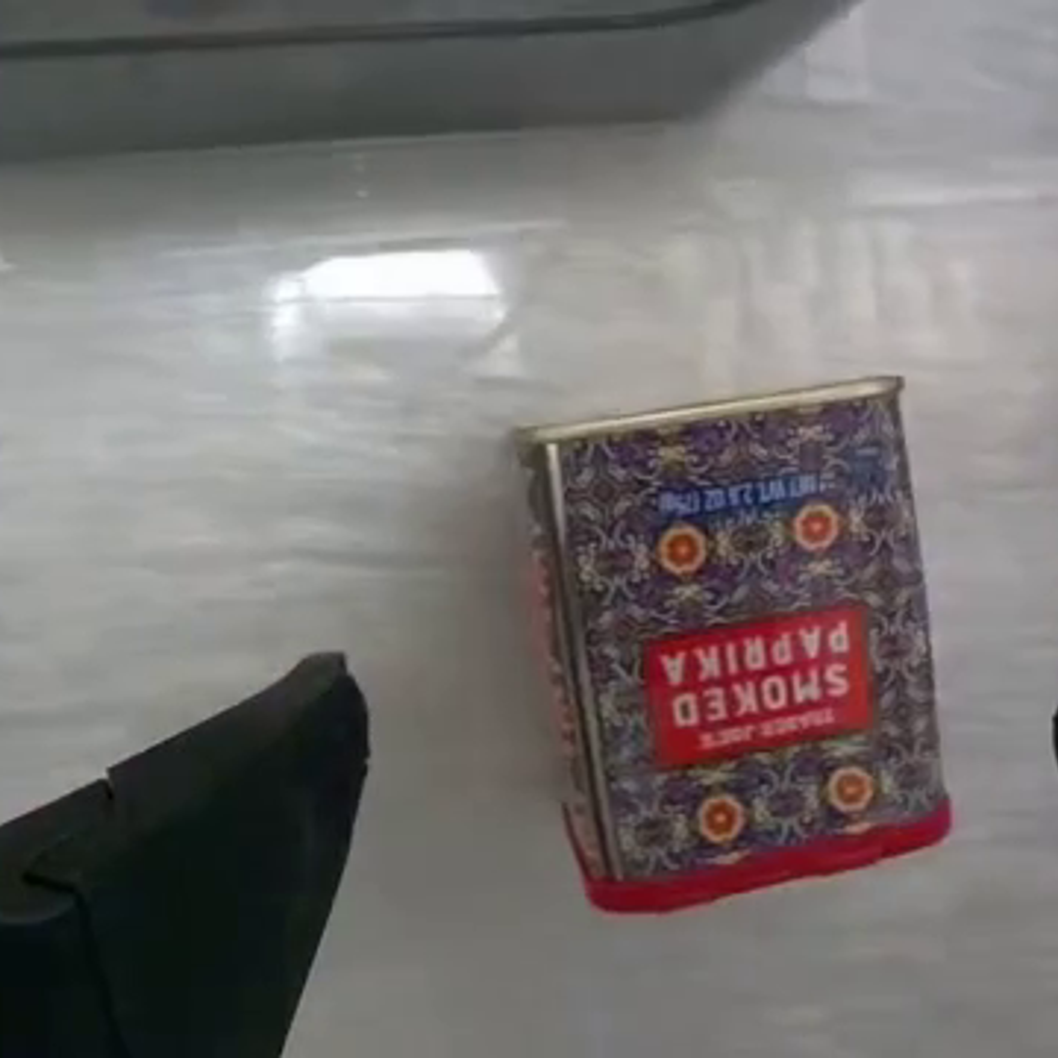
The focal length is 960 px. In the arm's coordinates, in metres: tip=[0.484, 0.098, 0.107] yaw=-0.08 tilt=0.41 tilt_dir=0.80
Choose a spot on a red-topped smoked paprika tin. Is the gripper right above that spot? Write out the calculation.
Red-topped smoked paprika tin: at (747, 642)
Spot straight below the gripper: (613, 648)
Gap right in the image ≈ 0.023 m
Gap up in the image ≈ 0.001 m
Image right, in the arm's axes = (cos(yaw), sin(yaw)) = (cos(-0.08), sin(-0.08)) = (0.997, -0.080)
Image up, in the arm's axes = (-sin(yaw), cos(yaw)) = (0.080, 0.997)
Move = gap right × image right + gap up × image up = 0.023 × (0.997, -0.080) + 0.001 × (0.080, 0.997) = (0.023, -0.001) m
Goal = tip + move = (0.484, 0.098) + (0.023, -0.001) = (0.507, 0.097) m
Length of the move = √(0.023² + (-0.001)²) = 0.023 m
Lined up (within 0.02 m)? 0.023 ≥ 0.02, so no
